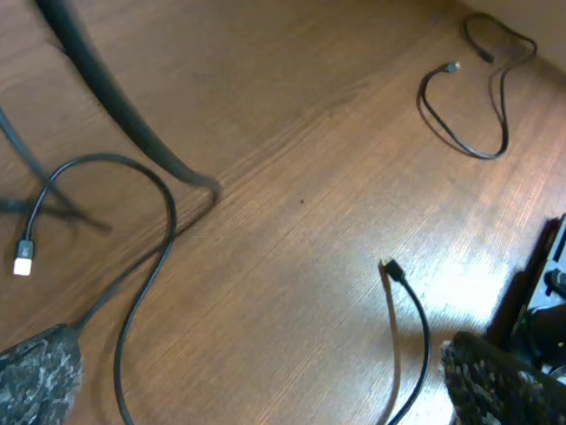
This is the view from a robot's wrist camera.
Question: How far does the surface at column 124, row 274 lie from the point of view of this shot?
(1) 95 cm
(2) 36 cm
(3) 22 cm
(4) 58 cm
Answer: 2

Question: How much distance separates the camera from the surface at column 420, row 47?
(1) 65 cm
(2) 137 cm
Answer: 1

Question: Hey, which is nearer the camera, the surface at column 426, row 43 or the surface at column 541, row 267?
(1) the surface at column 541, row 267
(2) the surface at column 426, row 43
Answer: 1

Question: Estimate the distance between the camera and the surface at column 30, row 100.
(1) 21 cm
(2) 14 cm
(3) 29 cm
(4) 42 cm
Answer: 4

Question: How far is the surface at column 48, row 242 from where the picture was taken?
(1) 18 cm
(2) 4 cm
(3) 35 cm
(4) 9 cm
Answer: 3

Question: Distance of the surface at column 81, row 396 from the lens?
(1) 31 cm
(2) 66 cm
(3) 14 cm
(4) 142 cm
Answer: 1

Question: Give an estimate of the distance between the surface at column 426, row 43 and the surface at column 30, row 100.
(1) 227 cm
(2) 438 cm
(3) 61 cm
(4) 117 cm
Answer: 3

